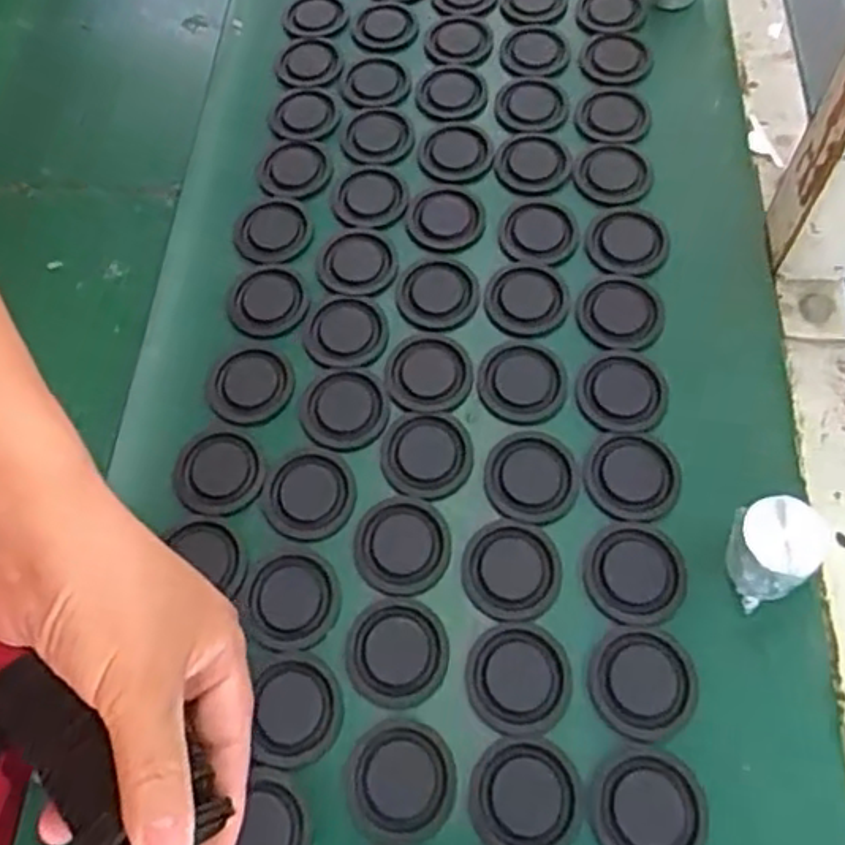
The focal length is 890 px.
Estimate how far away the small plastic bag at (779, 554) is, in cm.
39.4
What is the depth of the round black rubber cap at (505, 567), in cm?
42.0
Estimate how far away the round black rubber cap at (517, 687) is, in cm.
39.4
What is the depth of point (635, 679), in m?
0.388
